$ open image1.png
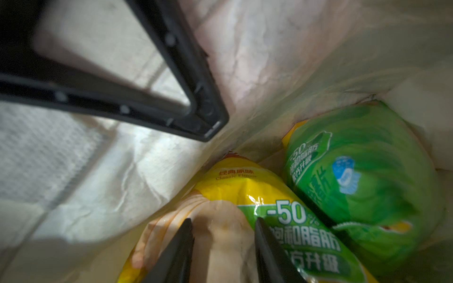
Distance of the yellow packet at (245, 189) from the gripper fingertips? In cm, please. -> About 2.6 cm
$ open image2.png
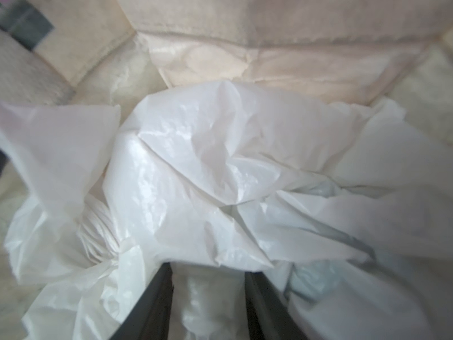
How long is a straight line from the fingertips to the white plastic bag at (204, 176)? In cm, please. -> About 5.0 cm
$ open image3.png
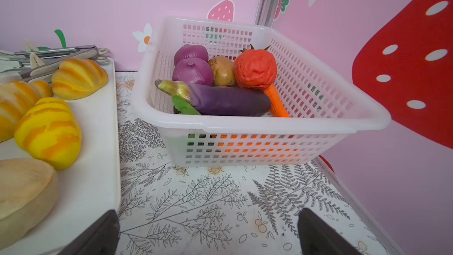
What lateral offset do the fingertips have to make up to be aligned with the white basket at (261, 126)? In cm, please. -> Right by 4.5 cm
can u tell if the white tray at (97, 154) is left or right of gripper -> Left
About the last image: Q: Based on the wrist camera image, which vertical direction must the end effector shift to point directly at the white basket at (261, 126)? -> Up
